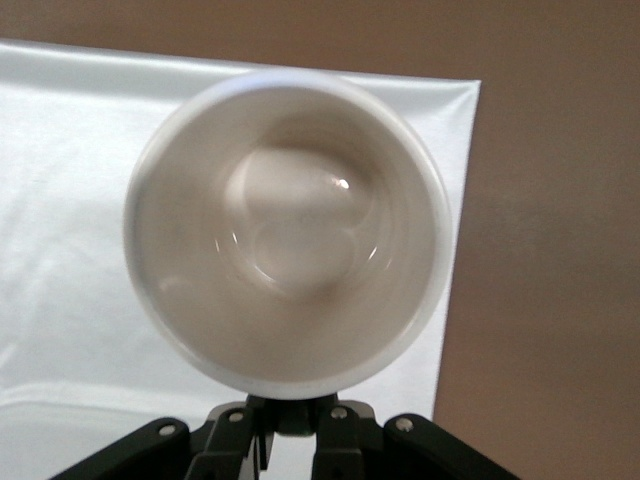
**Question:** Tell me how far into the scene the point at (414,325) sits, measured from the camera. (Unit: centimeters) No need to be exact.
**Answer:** 13 centimeters.

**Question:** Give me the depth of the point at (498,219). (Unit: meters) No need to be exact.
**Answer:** 0.34 meters.

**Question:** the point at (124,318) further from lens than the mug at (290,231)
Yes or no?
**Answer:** Yes.

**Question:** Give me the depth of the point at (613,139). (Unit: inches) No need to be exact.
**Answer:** 13 inches.

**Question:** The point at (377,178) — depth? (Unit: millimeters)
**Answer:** 179 millimeters.

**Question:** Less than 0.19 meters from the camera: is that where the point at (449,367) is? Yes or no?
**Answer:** No.

